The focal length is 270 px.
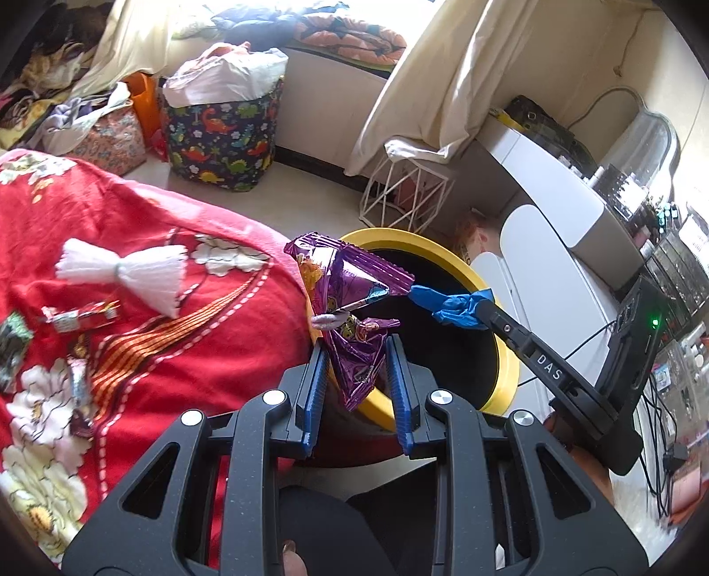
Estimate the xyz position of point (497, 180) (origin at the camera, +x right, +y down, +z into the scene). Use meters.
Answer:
(0.741, -0.527, 1.205)

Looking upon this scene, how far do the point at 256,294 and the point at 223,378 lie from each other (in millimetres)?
86

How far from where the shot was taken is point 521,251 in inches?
24.09

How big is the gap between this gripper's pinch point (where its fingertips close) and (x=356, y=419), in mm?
177

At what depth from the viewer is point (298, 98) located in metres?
1.09

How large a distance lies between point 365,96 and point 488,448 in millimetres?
1368

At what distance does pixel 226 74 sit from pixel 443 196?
103.3 centimetres

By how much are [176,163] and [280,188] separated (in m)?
0.53

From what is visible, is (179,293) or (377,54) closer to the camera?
(179,293)

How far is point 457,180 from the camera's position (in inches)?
49.34

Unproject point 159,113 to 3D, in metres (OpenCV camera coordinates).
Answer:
(-1.066, -0.920, 0.985)

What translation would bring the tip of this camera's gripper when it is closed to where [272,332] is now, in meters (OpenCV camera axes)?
(-0.072, 0.010, 0.099)

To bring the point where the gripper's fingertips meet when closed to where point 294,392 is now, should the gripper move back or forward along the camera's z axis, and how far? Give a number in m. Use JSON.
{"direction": "back", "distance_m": 0.047}

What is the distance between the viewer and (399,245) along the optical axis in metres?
0.36

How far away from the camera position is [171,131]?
2.670ft

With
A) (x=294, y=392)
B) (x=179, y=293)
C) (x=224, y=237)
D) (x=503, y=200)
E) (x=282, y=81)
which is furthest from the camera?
(x=503, y=200)

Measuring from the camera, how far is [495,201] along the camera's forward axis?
128.7 centimetres

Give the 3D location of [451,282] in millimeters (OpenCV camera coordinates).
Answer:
(141, 1, 381)

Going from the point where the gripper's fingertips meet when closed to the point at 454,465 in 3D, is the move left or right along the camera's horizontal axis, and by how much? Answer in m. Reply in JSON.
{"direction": "right", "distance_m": 0.023}

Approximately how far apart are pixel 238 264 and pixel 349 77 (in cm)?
121.3

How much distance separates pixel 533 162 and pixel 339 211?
2.945 ft

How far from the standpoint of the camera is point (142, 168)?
96.5cm

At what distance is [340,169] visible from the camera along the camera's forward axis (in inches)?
54.00

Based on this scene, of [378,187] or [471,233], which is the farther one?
[378,187]

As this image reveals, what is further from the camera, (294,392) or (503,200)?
(503,200)

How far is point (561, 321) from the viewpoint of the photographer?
0.42 meters

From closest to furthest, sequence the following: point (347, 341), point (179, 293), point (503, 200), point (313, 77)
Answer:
1. point (347, 341)
2. point (179, 293)
3. point (313, 77)
4. point (503, 200)
